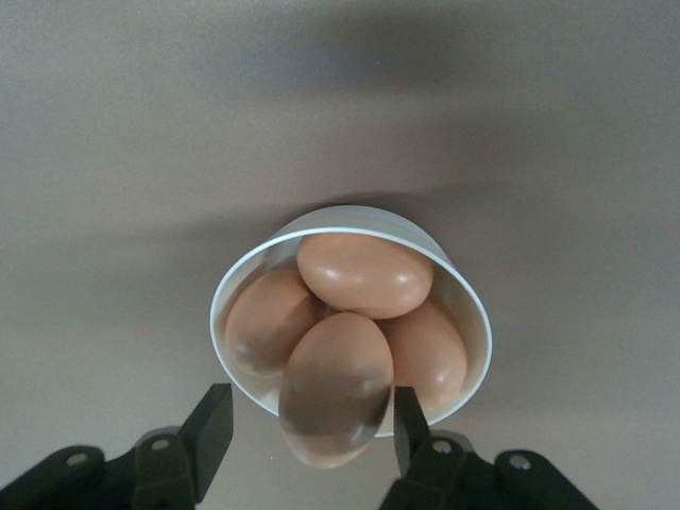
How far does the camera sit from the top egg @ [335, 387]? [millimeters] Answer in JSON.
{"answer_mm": 148}
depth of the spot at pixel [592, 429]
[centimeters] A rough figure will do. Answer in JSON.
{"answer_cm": 25}
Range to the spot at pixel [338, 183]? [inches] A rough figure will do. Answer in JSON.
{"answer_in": 7}
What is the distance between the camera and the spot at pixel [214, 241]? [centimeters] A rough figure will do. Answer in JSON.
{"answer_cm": 21}
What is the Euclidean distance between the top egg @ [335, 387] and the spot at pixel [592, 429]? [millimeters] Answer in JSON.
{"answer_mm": 196}
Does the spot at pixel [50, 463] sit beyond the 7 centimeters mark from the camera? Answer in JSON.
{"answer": true}
